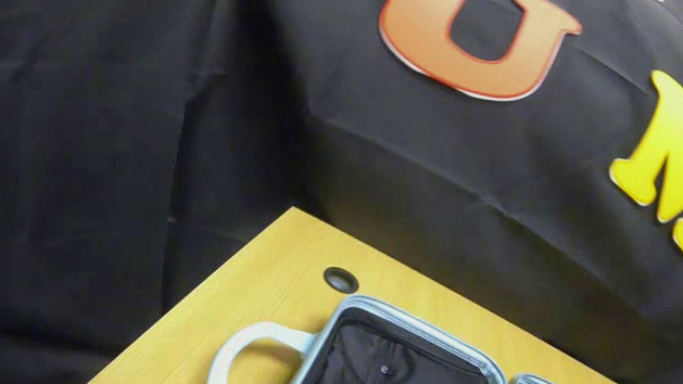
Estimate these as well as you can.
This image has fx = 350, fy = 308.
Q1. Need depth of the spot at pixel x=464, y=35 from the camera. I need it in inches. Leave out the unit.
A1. 18.5

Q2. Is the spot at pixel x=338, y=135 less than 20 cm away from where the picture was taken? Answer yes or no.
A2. No.

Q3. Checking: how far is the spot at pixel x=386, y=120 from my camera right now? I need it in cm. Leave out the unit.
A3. 52.4

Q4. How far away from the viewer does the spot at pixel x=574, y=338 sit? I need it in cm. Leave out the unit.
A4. 53.1

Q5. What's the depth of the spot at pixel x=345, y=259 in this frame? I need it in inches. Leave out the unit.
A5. 20.4

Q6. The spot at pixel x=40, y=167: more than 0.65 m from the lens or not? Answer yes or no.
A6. No.

